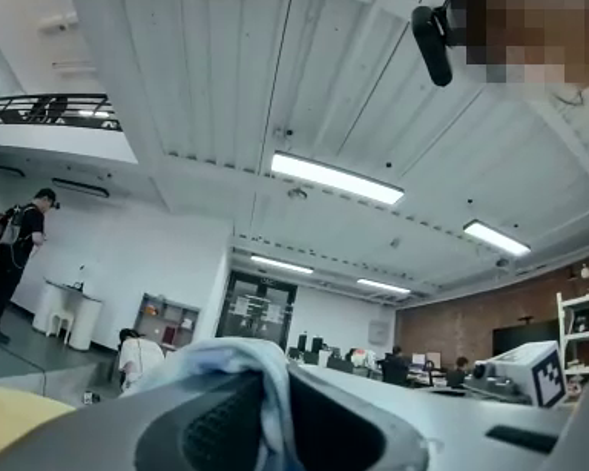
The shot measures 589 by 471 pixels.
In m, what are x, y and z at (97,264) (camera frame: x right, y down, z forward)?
(-3.104, 0.424, 2.900)

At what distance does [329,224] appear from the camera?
3.555 metres

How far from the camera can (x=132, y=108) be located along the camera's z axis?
172.3cm

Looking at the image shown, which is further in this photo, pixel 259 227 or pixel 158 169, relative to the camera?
pixel 259 227

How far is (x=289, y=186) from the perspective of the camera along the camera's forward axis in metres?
2.818

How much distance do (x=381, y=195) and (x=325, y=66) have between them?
120.8 centimetres

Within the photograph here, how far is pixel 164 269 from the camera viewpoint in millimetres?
3209

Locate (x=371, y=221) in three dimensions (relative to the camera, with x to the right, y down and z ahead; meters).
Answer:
(1.105, -0.203, 3.254)

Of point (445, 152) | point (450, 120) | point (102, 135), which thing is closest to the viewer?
point (450, 120)

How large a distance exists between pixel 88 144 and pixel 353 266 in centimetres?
507.5

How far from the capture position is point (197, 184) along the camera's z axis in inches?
121.81

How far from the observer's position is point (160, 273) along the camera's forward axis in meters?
3.158

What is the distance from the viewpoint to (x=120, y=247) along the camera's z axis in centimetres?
313.1

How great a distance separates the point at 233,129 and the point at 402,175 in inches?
71.85

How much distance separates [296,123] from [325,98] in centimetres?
36.6

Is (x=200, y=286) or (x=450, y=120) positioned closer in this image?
(x=450, y=120)

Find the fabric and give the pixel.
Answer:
[241, 361]

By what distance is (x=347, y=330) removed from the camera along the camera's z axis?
5.032m
